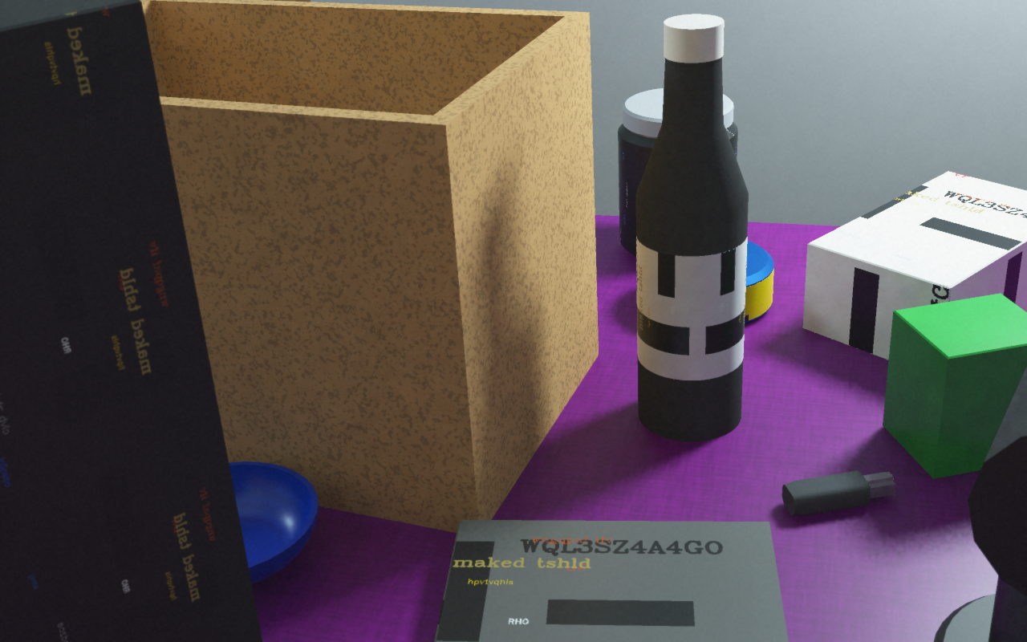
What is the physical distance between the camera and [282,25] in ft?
2.526

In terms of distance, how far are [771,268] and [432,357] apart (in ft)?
1.040

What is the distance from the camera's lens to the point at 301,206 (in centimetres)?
59.0

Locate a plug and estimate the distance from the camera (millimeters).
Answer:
[835, 492], 640 millimeters

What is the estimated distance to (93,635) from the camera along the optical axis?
16.72 inches

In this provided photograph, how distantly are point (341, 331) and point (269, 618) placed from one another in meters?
0.141

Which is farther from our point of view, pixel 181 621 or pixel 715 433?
pixel 715 433

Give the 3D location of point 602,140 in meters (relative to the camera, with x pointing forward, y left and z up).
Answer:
(1.277, -0.091, 0.184)

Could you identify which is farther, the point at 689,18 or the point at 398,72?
the point at 398,72

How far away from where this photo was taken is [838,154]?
4.017 ft

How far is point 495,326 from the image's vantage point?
2.059ft

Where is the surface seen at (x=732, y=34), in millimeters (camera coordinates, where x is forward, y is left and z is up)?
(1196, -209, 273)

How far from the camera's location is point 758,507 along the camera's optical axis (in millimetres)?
652

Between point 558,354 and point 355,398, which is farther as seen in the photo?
point 558,354

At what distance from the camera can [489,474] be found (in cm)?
64.6

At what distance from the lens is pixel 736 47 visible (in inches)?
47.29

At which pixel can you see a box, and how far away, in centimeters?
(916, 258), 76.5 centimeters

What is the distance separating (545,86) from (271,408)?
220 millimetres

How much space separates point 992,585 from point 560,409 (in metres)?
0.261
